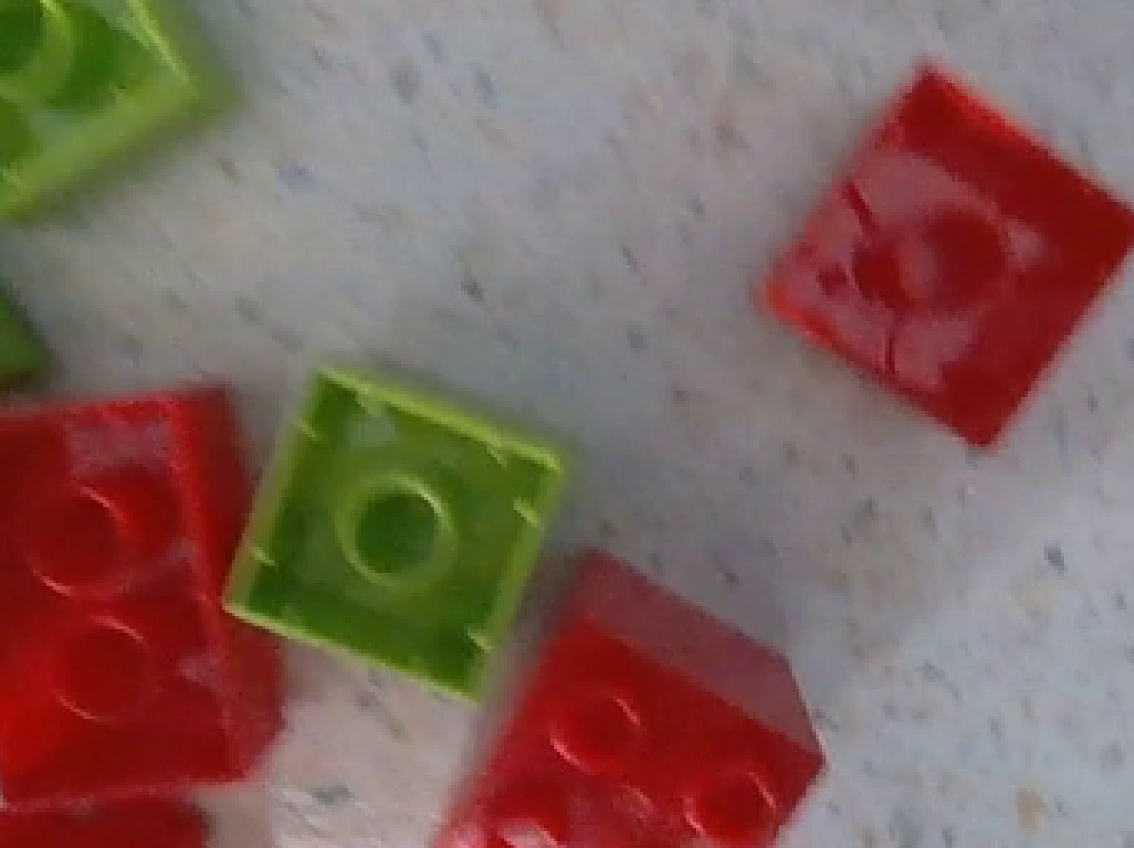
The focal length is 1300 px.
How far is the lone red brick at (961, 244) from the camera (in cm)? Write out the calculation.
True size ≈ 3.1 cm
Edge pixels: (871, 372), (1036, 140)
Size in the image = √((1036 − 871)² + (372 − 140)²) = 285 px
Depth = focal length × true size / size in the image = 1300 × 3.1 / 285 = 14.1 cm
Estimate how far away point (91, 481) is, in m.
0.152
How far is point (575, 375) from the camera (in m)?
0.170
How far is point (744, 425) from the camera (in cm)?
17.1
